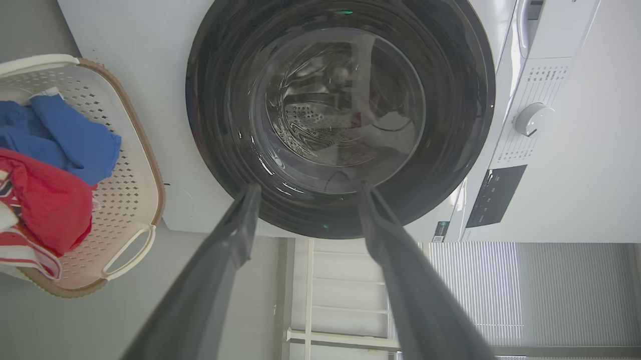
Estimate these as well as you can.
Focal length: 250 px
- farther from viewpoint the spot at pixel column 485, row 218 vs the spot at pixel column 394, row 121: The spot at pixel column 485, row 218.
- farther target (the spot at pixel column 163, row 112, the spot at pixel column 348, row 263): The spot at pixel column 348, row 263.
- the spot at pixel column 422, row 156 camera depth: 44 centimetres.
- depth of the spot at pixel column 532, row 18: 33 centimetres.
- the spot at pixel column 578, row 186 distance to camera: 50 centimetres.
